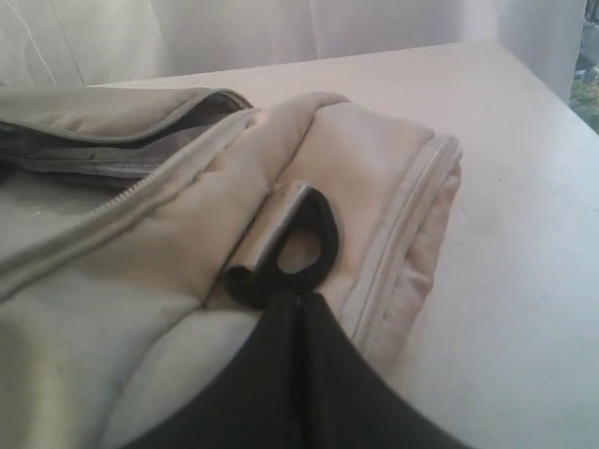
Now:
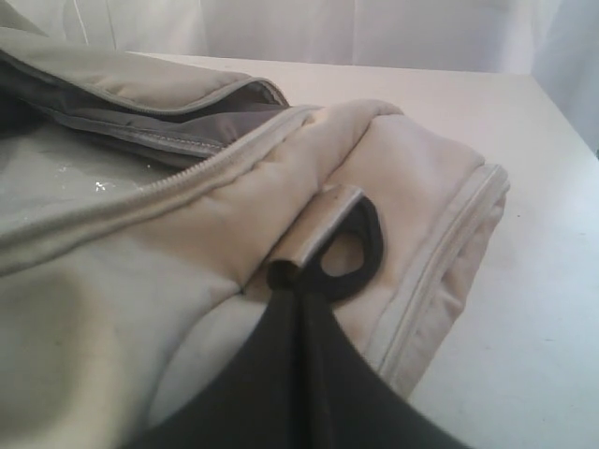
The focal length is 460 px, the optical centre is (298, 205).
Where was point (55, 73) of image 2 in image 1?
[12, 120]
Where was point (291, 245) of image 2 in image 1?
[244, 250]
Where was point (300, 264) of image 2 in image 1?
[252, 267]
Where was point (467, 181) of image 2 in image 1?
[417, 157]
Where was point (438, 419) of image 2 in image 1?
[443, 396]
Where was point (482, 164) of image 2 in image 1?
[431, 137]
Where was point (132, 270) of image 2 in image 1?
[76, 305]
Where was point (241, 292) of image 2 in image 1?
[202, 306]
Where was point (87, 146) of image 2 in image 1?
[57, 186]
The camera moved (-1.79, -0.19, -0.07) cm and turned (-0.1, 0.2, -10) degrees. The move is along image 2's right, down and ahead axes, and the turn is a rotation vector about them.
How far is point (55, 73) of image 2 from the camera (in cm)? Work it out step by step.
In image 1: (12, 120)
Lens distortion: small
With the camera's turn undone = (12, 120) rotated by (0.1, -0.2, 10) degrees = (29, 70)
Shift in x = 29 − 55 = -26 px
Pixels from centre = 29 − 298 = -269 px
Depth = (focal length × move right − pixels from centre × move ahead) / shift = (460 × (-1.79) − (-269) × (-0.07)) / (-26) = (-823.4 − 18.83) / (-26) = -842.23 / (-26) = 32.4 cm
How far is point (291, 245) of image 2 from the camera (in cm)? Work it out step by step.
In image 1: (244, 250)
Lens distortion: small
With the camera's turn undone = (244, 250) rotated by (0.1, -0.2, 10) degrees = (235, 239)
Shift in x = 235 − 291 = -56 px
Pixels from centre = 235 − 298 = -63 px
Depth = (focal length × move right − pixels from centre × move ahead) / shift = (460 × (-1.79) − (-63) × (-0.07)) / (-56) = (-823.4 − 4.41) / (-56) = -827.81 / (-56) = 14.8 cm
